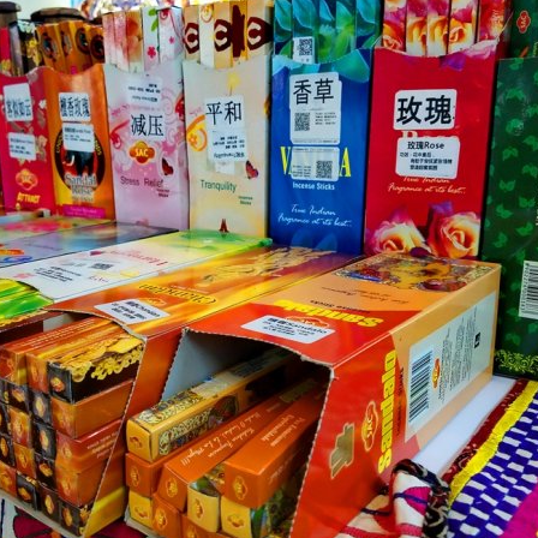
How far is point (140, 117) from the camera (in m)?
0.53
